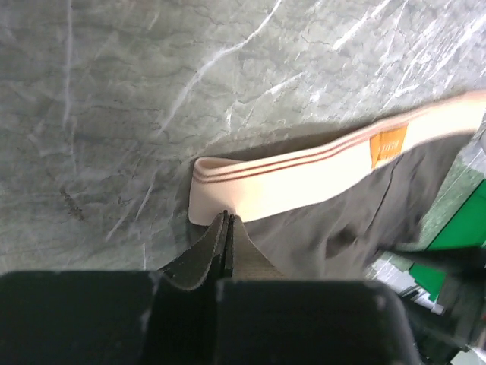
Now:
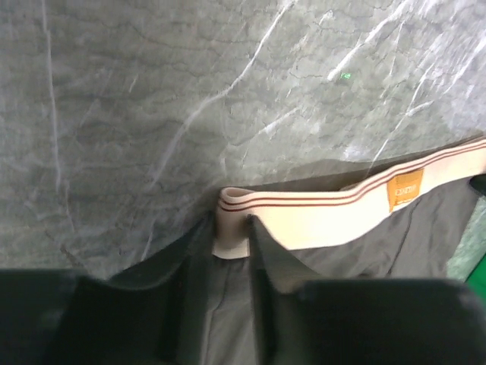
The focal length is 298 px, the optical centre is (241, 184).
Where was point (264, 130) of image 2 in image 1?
[270, 91]
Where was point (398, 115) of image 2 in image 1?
[387, 95]
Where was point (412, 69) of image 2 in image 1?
[406, 51]
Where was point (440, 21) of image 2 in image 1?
[436, 7]
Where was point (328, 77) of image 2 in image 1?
[334, 46]
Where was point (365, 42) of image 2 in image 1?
[371, 16]
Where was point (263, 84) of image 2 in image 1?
[275, 43]
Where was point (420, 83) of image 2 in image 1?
[410, 66]
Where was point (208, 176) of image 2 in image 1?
[213, 131]
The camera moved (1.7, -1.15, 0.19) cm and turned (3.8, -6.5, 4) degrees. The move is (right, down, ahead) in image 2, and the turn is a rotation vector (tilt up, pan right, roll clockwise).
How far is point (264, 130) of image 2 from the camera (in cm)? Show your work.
Match in image 1: (270, 91)
Lens distortion: small
With the camera's turn undone = (270, 91) rotated by (-3.8, 6.5, -4) degrees = (298, 108)
Parallax in x = 298 − 264 = 34 px
Pixels from centre = 298 − 241 = 57 px
Depth = (focal length × move right − pixels from centre × move ahead) / parallax = (298 × 1.7 − 57 × 0.19) / 34 = (506.6 − 10.83) / 34 = 495.77 / 34 = 14.6 cm
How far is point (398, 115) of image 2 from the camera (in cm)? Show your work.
Match in image 1: (387, 95)
Lens distortion: small
With the camera's turn undone = (387, 95) rotated by (-3.8, 6.5, -4) degrees = (422, 100)
Parallax in x = 422 − 398 = 24 px
Pixels from centre = 422 − 241 = 181 px
Depth = (focal length × move right − pixels from centre × move ahead) / parallax = (298 × 1.7 − 181 × 0.19) / 24 = (506.6 − 34.39) / 24 = 472.21 / 24 = 19.7 cm
